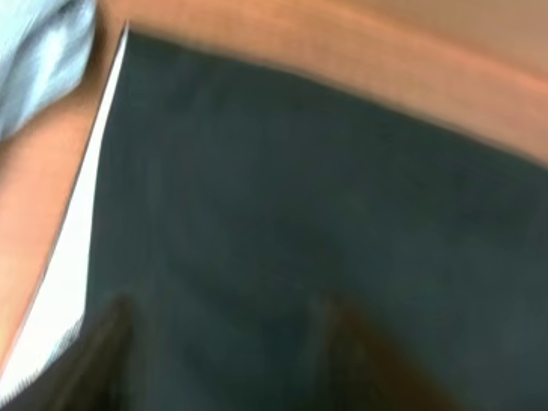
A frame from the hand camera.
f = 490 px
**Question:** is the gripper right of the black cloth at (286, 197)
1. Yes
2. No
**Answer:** 2

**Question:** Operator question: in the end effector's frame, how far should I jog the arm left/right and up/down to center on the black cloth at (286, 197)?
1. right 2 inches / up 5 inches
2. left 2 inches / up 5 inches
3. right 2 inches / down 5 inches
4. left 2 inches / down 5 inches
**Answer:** 3

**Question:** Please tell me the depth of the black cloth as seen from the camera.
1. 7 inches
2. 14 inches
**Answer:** 2

